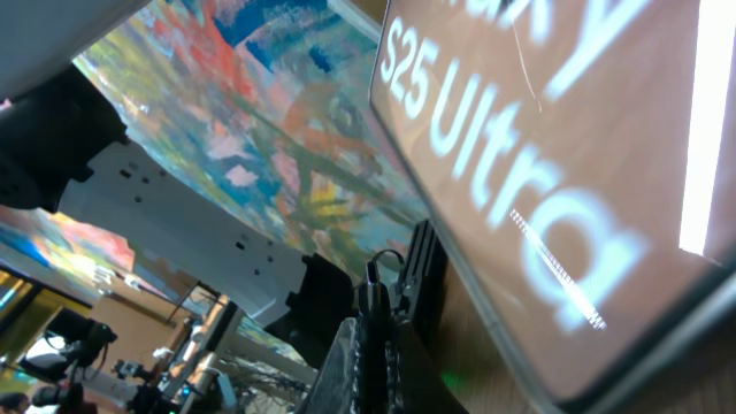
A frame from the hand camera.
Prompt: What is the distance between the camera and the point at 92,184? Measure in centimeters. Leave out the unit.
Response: 28.4

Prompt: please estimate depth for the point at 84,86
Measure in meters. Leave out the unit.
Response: 0.301

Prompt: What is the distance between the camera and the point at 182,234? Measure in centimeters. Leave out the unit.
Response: 31.0

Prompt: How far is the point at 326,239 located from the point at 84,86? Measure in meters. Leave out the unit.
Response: 1.226

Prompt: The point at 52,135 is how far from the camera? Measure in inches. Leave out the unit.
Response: 10.8

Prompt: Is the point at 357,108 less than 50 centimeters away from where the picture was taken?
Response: No

